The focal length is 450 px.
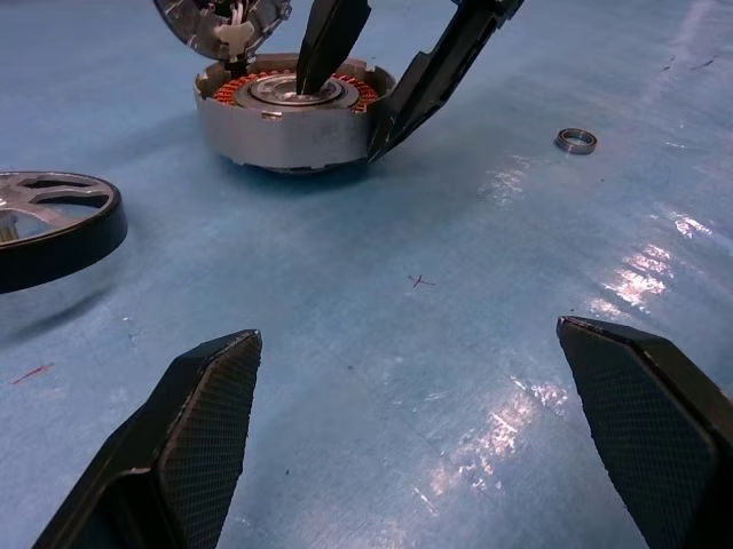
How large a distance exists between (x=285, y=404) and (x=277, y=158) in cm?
11.4

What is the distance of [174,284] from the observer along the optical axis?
7.00 inches

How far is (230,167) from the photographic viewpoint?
234mm

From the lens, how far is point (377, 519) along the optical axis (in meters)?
0.12

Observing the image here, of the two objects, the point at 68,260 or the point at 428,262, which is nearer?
the point at 68,260

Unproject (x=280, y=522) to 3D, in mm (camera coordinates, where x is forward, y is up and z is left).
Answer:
(120, -65, 23)

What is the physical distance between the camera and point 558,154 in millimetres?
251

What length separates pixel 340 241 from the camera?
0.644 feet

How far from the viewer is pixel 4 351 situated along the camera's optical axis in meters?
0.15

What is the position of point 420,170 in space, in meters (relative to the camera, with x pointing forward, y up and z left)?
(0.234, 0.056, -0.027)

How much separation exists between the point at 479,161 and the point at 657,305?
11.2 centimetres

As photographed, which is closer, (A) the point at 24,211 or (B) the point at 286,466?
(B) the point at 286,466

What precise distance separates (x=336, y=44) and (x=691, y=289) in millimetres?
186

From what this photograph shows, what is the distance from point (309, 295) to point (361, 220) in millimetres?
50

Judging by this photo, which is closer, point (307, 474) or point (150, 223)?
point (307, 474)

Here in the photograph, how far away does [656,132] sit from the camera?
0.908 ft

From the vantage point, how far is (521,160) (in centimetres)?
24.5

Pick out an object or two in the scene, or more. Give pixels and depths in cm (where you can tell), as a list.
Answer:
- motor housing [291,116]: 19.2 cm
- small bearing ring [577,141]
